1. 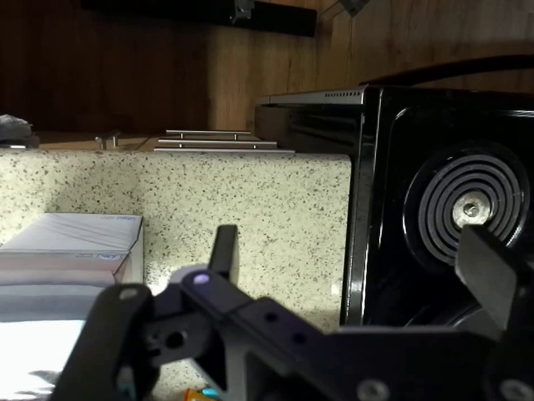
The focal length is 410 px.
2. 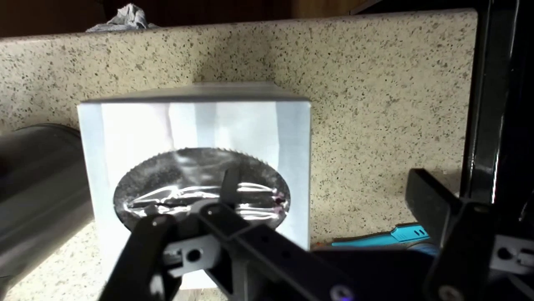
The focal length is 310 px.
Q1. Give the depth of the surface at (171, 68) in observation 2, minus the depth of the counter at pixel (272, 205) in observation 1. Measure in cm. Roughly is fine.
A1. -13

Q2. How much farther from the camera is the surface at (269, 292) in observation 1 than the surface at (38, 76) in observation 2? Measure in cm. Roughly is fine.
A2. 16

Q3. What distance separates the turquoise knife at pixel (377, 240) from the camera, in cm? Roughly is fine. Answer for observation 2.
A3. 47

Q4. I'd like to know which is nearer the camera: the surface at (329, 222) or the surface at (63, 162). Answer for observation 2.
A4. surface at (63, 162)

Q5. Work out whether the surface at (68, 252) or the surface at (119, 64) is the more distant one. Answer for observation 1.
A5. surface at (119, 64)

